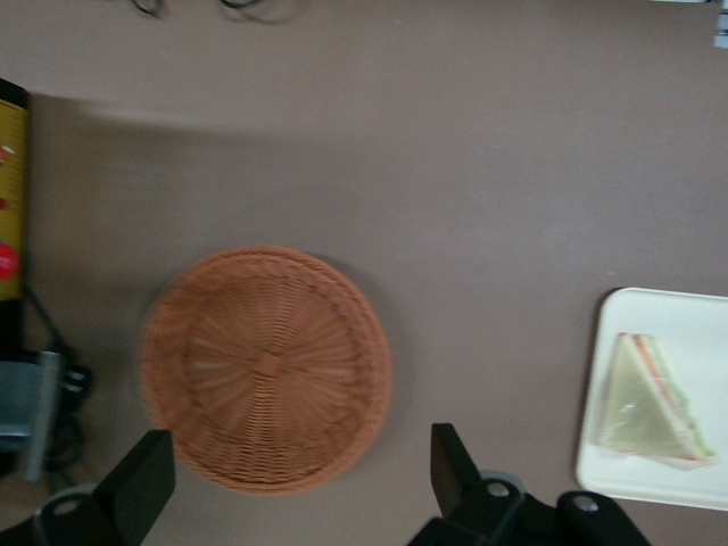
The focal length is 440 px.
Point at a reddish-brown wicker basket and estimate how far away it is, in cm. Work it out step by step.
Location: (266, 366)
Opposite edges: (141, 369), (390, 369)
Size in the image = 390 - 141 = 249 px
Real size: about 28.7 cm
Distance from the camera = focal length * real size / size in the image = 440 * 28.7 / 249 = 50.7 cm
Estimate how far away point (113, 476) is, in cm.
11.2
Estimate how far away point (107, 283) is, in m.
0.560
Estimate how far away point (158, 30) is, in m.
0.535
